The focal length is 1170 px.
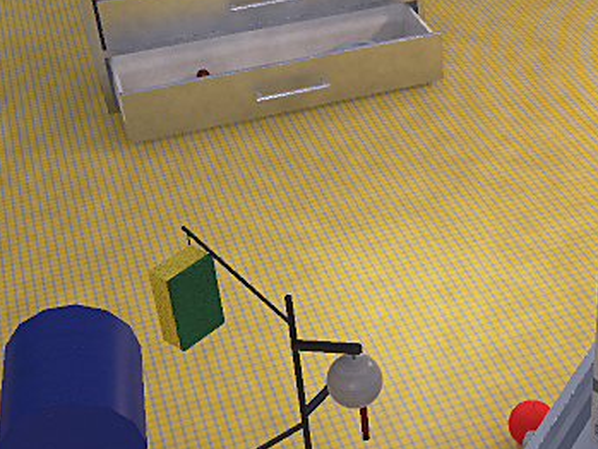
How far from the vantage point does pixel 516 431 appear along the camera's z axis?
1.71 m

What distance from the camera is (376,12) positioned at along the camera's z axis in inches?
111.93

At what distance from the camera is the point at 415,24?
279.0 centimetres

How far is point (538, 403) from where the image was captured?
1724 mm

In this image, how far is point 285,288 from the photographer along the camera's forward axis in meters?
2.13

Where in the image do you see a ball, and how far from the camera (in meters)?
(355, 381), 1.352 meters
